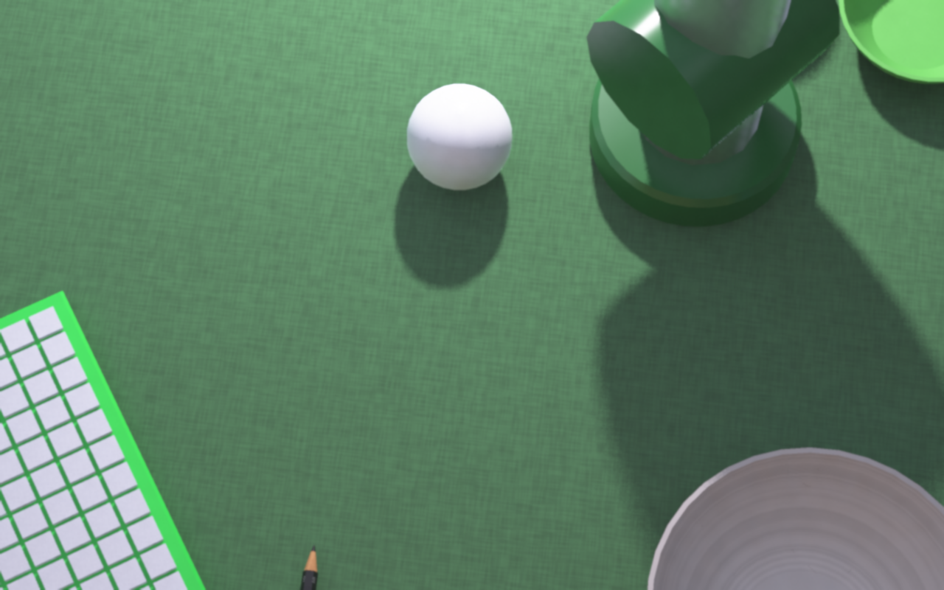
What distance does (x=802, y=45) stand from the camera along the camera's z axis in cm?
119.4

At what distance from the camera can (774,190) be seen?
1.305 metres

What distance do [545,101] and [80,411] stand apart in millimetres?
362

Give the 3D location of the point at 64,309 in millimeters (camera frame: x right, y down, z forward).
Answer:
(-252, 9, 1266)

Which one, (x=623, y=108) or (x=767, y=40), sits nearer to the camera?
(x=767, y=40)

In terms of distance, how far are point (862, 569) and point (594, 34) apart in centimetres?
35.3

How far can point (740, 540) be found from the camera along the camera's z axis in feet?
3.955

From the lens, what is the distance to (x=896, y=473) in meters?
1.175

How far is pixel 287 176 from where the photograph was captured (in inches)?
51.96

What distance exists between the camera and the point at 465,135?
1.261 metres

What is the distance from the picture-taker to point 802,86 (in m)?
1.349

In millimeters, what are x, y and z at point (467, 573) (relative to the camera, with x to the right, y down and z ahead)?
(-2, 165, 1212)

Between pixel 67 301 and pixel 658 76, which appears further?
pixel 67 301

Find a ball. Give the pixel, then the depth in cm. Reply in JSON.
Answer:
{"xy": [459, 137], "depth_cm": 126.1}

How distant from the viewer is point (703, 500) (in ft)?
3.868

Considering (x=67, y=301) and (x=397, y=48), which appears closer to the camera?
(x=67, y=301)

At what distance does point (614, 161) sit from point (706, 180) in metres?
0.059

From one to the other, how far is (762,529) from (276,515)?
289mm
